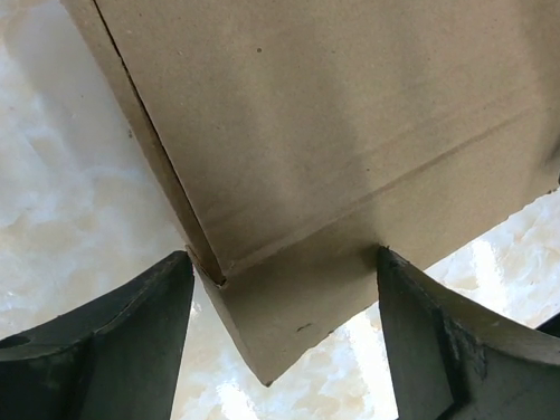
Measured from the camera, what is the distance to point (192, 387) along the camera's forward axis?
0.644 feet

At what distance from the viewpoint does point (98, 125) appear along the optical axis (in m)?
0.159

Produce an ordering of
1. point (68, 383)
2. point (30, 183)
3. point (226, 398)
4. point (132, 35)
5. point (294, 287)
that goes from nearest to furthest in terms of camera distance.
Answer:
point (68, 383)
point (132, 35)
point (294, 287)
point (30, 183)
point (226, 398)

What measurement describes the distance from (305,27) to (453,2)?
0.050 m

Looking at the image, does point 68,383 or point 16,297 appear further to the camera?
point 16,297

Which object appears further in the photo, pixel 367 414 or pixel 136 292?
pixel 367 414

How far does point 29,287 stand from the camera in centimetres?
16.3

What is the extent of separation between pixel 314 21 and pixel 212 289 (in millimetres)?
80

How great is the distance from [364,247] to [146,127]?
0.077 metres

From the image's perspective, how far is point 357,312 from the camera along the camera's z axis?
0.496 feet

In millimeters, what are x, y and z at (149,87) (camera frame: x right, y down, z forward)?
(-31, -29, 104)

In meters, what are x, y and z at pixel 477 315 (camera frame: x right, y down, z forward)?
(0.041, 0.022, 0.090)

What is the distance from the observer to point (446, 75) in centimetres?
13.6

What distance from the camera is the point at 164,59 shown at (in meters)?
0.104

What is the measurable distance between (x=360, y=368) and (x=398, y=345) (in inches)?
4.67

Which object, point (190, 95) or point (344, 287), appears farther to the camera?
point (344, 287)

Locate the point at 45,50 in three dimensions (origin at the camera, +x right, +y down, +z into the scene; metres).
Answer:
(-0.080, -0.054, 0.147)

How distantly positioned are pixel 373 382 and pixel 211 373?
0.091 metres

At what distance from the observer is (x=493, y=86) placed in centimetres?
14.3

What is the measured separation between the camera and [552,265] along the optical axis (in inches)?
10.38

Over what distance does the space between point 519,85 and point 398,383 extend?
106 mm

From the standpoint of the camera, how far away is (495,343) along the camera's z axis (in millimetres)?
72

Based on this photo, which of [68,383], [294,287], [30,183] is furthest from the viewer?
[30,183]
